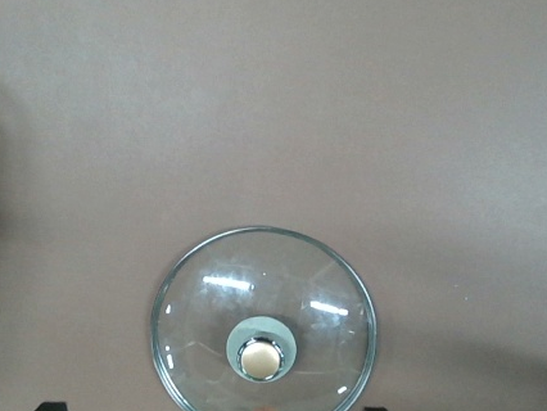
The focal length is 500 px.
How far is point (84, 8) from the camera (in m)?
0.49
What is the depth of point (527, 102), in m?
0.48
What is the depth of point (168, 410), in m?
0.56
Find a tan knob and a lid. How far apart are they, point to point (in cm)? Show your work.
Tan knob: at (261, 358), depth ~ 48.1 cm
Lid: at (263, 320), depth ~ 50.6 cm
Offset across the image ~ 3.4 cm
Depth offset = 50.6 - 48.1 = 2.5 cm
Distance = sqrt(offset across the image**2 + depth offset**2) = sqrt(3.4**2 + 2.5**2) = 4.2 cm
